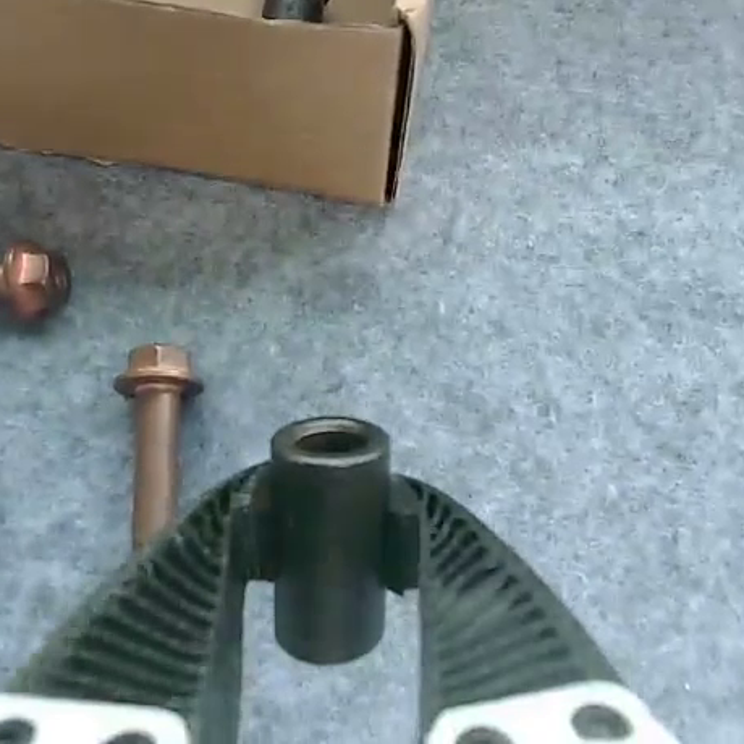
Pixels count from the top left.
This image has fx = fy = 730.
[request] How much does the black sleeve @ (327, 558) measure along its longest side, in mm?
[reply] close to 39 mm
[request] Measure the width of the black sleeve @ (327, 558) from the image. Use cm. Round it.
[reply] 2 cm, roughly.
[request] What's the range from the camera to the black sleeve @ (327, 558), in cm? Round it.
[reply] Looks like 11 cm.
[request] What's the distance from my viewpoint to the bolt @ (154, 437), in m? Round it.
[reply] About 0.17 m from the camera.
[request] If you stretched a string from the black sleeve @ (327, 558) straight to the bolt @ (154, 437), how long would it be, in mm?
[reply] 72 mm or so.
